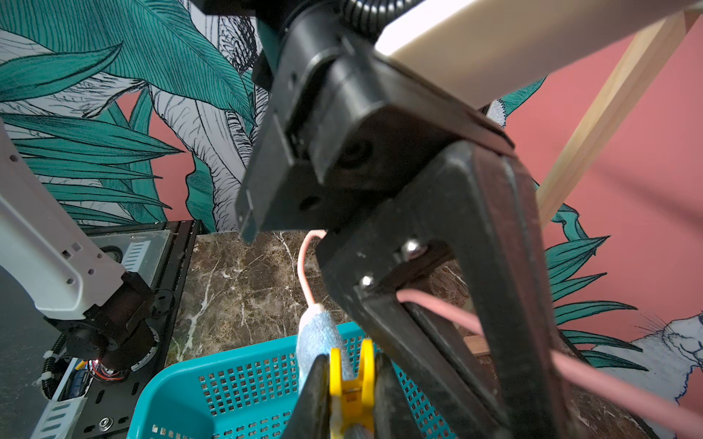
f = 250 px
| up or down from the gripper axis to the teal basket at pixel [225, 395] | Down. |
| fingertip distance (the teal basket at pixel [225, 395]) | 312 millimetres. |
